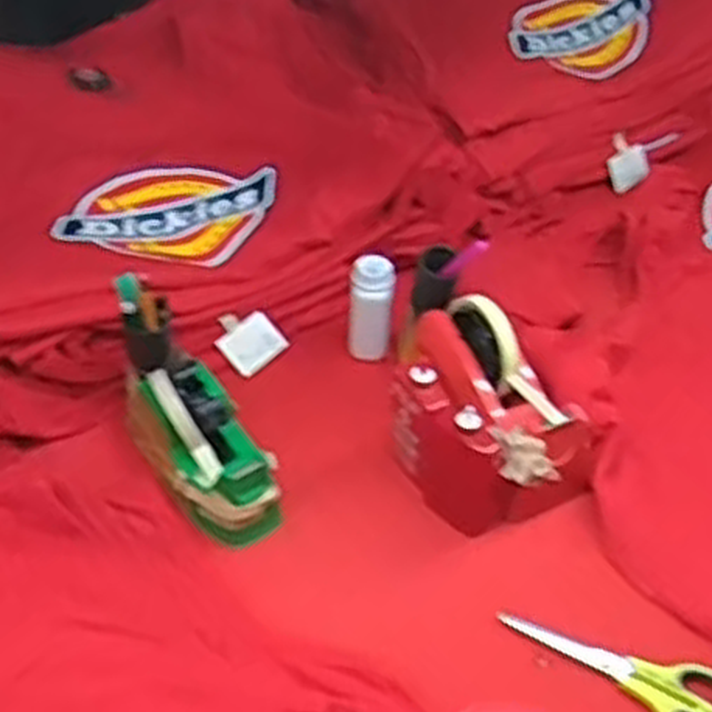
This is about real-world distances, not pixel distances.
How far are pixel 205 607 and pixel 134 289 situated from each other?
0.810ft

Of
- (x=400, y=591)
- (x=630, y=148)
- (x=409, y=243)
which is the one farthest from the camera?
(x=630, y=148)

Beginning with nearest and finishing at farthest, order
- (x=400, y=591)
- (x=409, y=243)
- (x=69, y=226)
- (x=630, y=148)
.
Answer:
(x=400, y=591) < (x=69, y=226) < (x=409, y=243) < (x=630, y=148)

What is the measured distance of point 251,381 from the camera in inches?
37.92

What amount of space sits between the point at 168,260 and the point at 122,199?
0.096m

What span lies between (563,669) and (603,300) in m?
0.409

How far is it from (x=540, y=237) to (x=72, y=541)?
0.559 m

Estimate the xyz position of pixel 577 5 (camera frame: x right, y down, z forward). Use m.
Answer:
(0.264, -0.418, 1.230)

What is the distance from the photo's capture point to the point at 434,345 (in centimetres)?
89.7

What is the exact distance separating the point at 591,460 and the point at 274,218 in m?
0.372

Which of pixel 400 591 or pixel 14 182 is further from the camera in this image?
pixel 14 182

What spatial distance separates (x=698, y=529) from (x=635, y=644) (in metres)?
0.126

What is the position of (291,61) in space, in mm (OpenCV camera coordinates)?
(-67, -306, 1076)

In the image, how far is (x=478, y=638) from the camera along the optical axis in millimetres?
773

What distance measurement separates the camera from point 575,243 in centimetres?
110.6

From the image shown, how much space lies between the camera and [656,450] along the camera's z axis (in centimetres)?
90.2

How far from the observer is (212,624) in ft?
2.528

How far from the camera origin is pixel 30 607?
75.2 cm

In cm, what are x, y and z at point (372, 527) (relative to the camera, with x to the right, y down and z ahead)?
(1.3, 13.9, 85.9)

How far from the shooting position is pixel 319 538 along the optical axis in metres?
0.849

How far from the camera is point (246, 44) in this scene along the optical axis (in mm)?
1084

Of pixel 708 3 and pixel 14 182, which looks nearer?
pixel 14 182

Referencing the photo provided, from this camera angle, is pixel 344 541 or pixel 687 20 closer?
pixel 344 541
